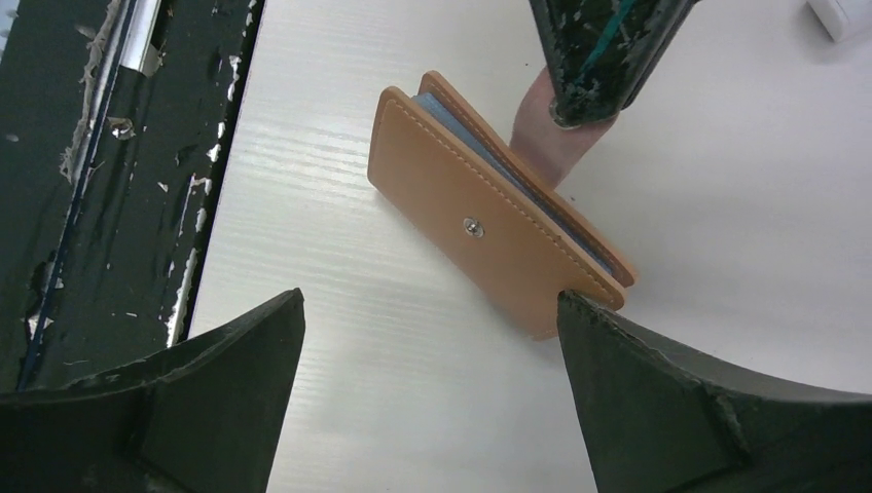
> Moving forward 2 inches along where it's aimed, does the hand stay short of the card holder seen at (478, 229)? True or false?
false
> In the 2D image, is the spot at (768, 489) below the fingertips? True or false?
True.
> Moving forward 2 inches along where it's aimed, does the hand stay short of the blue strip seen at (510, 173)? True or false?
false
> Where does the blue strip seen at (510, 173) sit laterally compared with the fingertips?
2.6 centimetres right.
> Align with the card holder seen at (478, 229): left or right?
Right, as far as I can tell.
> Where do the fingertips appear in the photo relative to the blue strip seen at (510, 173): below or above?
In the photo, the fingertips are below the blue strip seen at (510, 173).
